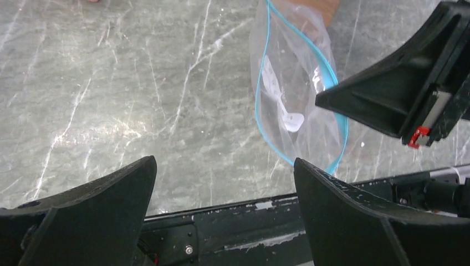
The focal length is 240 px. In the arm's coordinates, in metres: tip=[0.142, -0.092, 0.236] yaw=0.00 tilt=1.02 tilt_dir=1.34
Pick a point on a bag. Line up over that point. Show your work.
Bag: pixel (304, 131)
Spot straight below the gripper: (178, 158)
Offset right in the picture ≈ 0.222 m
Offset up in the picture ≈ 0.049 m
Picture right, in the arm's axes = (cos(yaw), sin(yaw)) = (cos(0.00), sin(0.00)) = (1.000, 0.000)
Picture up, in the arm's axes = (-sin(yaw), cos(yaw)) = (0.000, 1.000)
Move = offset right × picture right + offset up × picture up = 0.222 × (1.000, 0.000) + 0.049 × (0.000, 1.000) = (0.222, 0.049) m
Target = tip + move = (0.142, -0.092) + (0.222, 0.049) = (0.364, -0.043) m
Distance to move = √(0.222² + 0.049²) = 0.227 m
Lined up before the move (within 0.02 m)? 0.227 ≥ 0.02, so no
